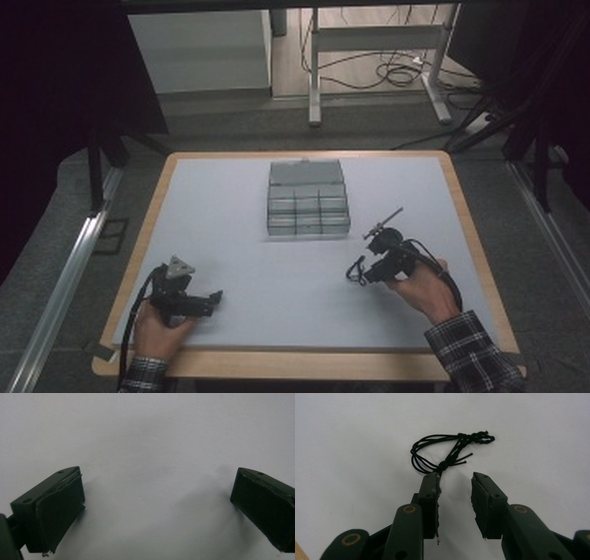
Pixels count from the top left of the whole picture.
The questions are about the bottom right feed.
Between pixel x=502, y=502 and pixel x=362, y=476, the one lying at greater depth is pixel x=362, y=476.
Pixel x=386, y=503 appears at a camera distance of 13.3 centimetres.
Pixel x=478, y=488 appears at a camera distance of 8.5 centimetres.
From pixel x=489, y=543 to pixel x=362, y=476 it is 12.5 centimetres.
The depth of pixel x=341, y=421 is 14.2 centimetres.
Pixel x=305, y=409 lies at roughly 14.6 centimetres from the camera.
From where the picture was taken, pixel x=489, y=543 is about 12.2 centimetres away.
